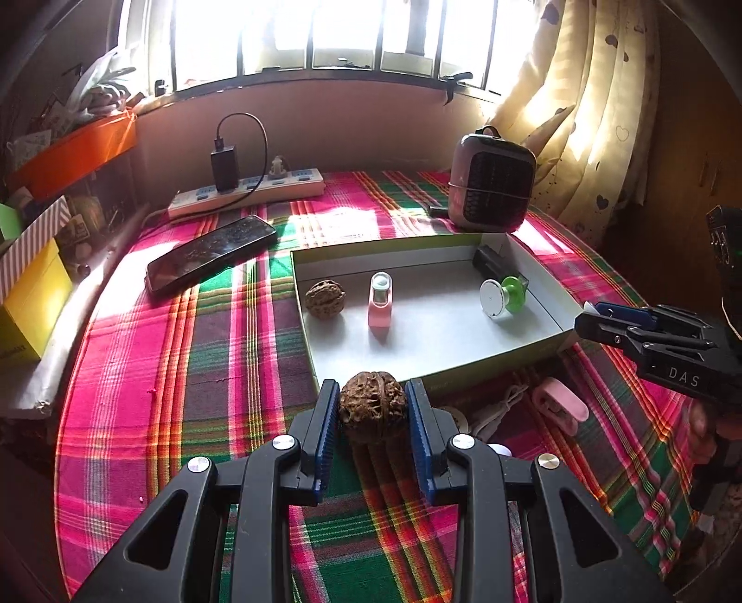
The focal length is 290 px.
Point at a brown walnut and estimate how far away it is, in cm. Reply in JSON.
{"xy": [372, 407], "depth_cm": 10.1}
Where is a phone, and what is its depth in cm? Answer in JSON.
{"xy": [211, 253], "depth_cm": 27.6}
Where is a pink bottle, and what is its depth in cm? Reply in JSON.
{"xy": [380, 301], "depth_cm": 22.8}
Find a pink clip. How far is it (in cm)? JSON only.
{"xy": [559, 404], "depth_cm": 16.3}
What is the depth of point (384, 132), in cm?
51.9
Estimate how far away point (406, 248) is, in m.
0.274
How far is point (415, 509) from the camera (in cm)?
13.5
